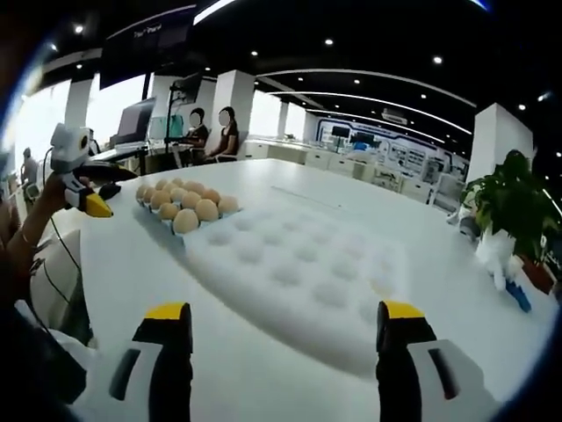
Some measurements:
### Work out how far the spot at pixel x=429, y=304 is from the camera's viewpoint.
around 195 millimetres

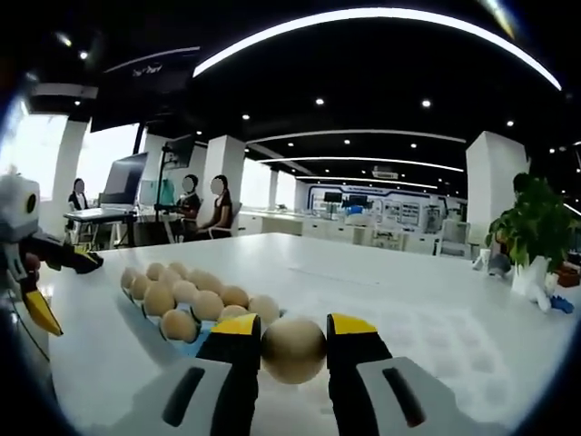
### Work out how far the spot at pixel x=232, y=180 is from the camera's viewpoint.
around 4753 millimetres

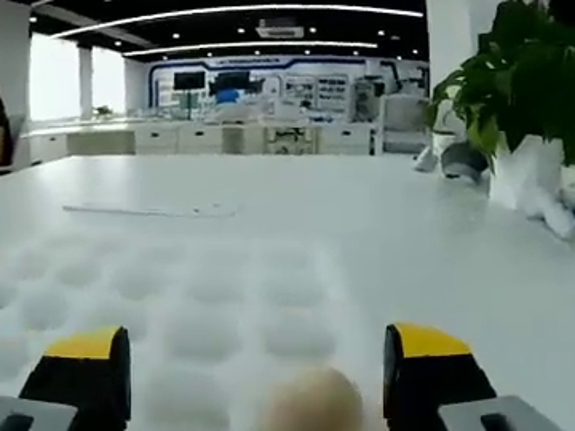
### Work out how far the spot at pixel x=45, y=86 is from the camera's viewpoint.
around 4342 millimetres

